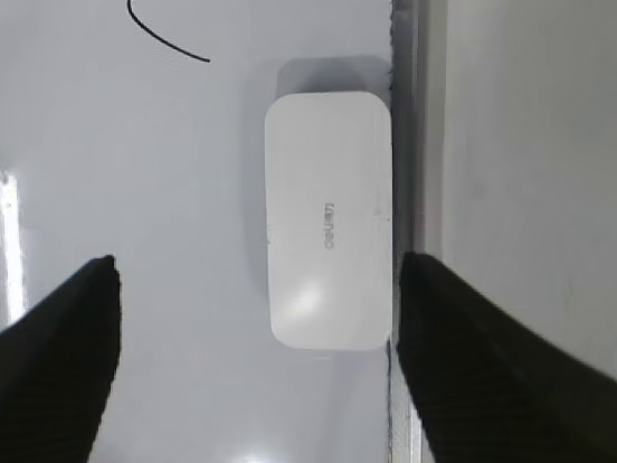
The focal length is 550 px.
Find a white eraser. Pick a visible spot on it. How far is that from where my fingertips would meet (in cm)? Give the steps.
Where the fingertips would meet: pixel (256, 291), depth ≈ 12.1 cm
White eraser: pixel (328, 140), depth ≈ 29.5 cm
Forward = object depth - fingertip depth = 29.5 - 12.1 = 17.4 cm
Right of the fingertips ≈ 3.7 cm
Down from the fingertips ≈ -4.5 cm
Total distance = √(forward² + right² + down²) = √(17.4² + 3.7² + (-4.5)²) = 18.3 cm
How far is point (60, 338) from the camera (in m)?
0.089
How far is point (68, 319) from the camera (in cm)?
9.2
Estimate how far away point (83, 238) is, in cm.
32.8
